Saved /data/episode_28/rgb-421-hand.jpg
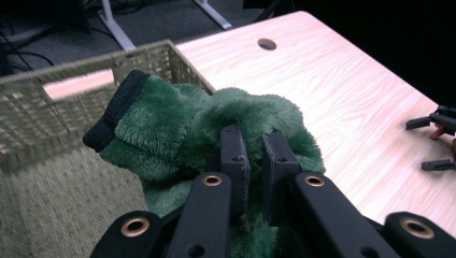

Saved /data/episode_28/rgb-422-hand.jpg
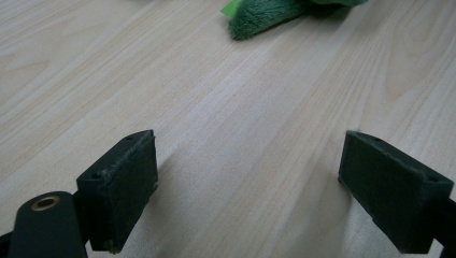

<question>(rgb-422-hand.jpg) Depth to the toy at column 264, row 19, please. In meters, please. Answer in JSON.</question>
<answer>{"value_m": 0.137}</answer>
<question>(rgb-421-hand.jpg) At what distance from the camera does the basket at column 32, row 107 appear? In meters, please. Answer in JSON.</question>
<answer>{"value_m": 0.292}</answer>
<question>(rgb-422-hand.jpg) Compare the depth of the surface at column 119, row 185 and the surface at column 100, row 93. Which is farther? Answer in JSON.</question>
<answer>{"value": "surface at column 100, row 93"}</answer>
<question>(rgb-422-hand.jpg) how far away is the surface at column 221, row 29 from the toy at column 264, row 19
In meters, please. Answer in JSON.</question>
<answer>{"value_m": 0.028}</answer>
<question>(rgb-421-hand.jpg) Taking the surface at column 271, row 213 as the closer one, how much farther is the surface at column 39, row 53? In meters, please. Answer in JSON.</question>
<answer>{"value_m": 1.255}</answer>
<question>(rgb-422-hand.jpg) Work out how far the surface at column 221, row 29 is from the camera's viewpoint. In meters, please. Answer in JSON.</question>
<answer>{"value_m": 0.148}</answer>
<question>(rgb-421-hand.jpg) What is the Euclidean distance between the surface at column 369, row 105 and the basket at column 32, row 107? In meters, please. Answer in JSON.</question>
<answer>{"value_m": 0.606}</answer>
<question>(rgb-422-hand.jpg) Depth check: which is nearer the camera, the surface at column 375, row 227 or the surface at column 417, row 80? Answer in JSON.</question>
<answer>{"value": "surface at column 375, row 227"}</answer>
